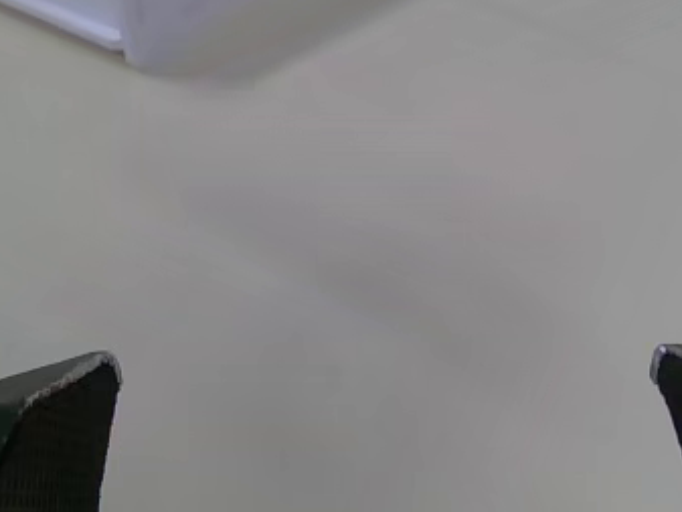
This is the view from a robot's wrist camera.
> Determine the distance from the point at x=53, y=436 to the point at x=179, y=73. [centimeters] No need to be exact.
Roughly 27 cm.
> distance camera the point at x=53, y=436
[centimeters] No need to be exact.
8 cm from the camera.
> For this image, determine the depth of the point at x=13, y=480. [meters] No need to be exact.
Depth: 0.07 m.
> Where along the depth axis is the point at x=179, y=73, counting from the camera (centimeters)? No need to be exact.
Depth: 33 cm.
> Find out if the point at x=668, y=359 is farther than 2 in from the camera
yes
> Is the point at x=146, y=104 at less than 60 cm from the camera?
yes
